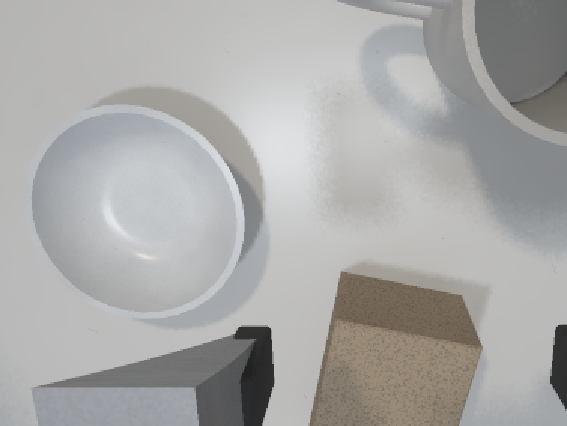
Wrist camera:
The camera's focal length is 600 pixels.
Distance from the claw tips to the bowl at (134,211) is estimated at 16.6 cm.
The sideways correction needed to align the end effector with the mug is 6.6 cm to the right.
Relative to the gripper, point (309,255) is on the left.
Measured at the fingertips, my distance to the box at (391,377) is 8.8 cm.
